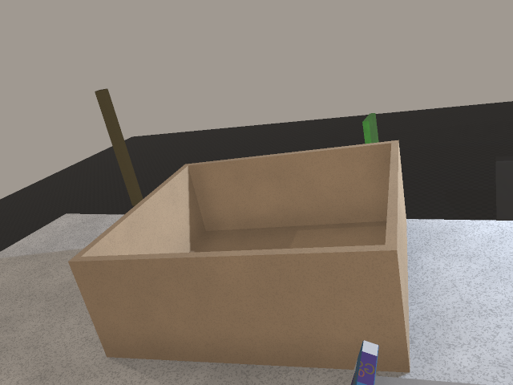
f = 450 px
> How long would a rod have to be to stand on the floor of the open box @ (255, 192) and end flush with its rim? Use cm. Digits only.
10.4
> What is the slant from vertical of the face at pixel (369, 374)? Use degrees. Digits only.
70
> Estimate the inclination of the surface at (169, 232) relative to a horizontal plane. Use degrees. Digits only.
90
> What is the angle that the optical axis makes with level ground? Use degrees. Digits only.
21
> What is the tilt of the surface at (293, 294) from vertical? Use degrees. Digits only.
0
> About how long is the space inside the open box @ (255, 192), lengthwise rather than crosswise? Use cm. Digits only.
27.4
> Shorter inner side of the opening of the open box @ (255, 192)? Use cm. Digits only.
24.3
